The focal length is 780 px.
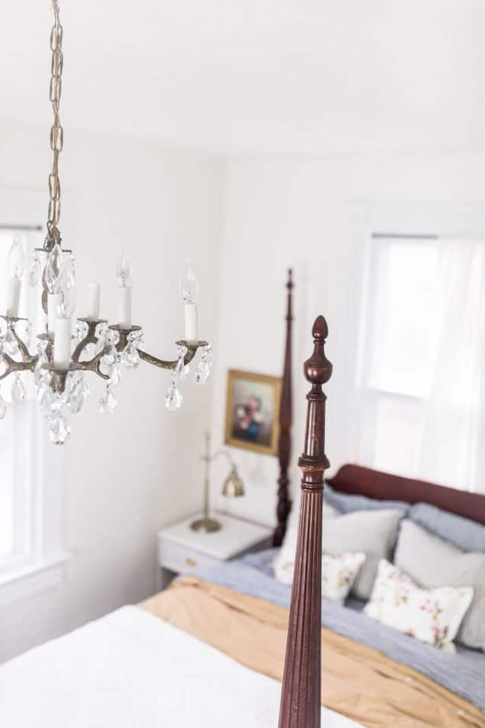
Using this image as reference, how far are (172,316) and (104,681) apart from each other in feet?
6.20

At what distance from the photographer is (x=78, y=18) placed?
198 cm

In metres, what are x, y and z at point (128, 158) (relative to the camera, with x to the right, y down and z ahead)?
(-0.54, -0.98, 3.68)

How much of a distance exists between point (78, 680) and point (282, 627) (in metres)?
0.86

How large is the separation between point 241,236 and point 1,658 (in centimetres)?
241

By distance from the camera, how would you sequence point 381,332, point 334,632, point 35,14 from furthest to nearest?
1. point 381,332
2. point 334,632
3. point 35,14

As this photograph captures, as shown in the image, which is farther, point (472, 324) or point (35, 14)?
point (472, 324)

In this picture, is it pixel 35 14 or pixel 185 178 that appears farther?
pixel 185 178

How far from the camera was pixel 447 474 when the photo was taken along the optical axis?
362cm

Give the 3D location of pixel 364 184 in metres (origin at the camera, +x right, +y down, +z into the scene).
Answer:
(0.60, -0.88, 3.79)

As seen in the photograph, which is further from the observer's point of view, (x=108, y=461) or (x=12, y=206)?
(x=108, y=461)

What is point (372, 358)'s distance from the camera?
3.83 m

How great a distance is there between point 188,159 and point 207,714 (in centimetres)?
267

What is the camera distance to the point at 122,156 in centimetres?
364

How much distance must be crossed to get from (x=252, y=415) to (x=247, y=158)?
4.59 feet

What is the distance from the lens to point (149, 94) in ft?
8.97

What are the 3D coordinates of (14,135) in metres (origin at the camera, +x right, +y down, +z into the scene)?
(-0.94, -0.94, 3.18)

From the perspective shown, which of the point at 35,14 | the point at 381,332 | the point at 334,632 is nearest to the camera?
the point at 35,14

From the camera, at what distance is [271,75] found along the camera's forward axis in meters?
2.45

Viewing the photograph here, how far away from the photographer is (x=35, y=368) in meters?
1.49

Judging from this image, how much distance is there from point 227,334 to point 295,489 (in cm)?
94

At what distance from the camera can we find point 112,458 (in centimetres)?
385

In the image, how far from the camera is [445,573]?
3.21 metres
